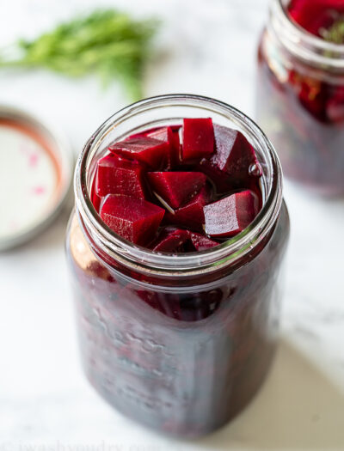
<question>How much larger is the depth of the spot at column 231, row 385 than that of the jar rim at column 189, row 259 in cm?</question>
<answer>10.1</answer>
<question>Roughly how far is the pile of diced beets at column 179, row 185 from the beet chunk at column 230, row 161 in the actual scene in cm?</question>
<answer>2.5</answer>
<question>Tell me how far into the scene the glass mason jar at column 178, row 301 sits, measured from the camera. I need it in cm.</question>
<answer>51.1</answer>
